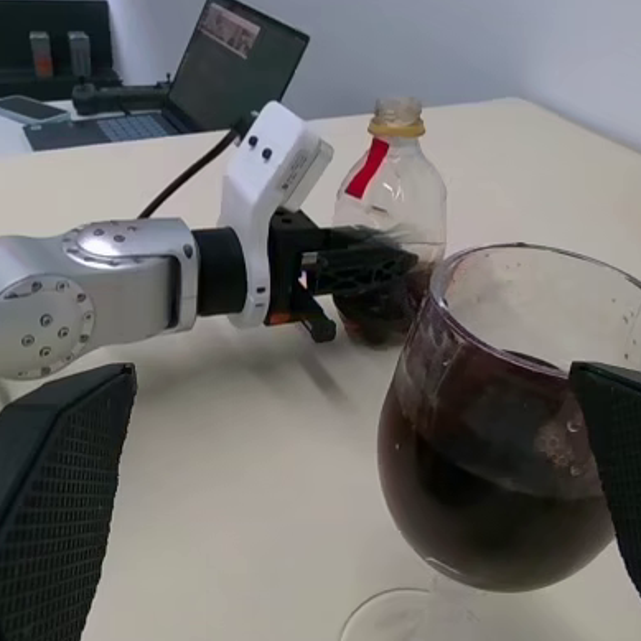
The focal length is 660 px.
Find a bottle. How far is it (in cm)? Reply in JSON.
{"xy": [391, 193], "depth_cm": 35.7}
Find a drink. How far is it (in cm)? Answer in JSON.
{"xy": [490, 511], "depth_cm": 15.9}
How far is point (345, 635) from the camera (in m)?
0.26
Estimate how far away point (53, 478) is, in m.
0.07
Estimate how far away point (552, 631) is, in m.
0.27
